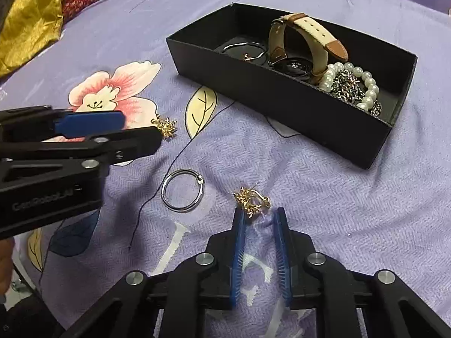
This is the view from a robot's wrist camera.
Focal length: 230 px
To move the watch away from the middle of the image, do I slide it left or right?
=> Right.
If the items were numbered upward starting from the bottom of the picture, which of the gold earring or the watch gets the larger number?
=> The watch.
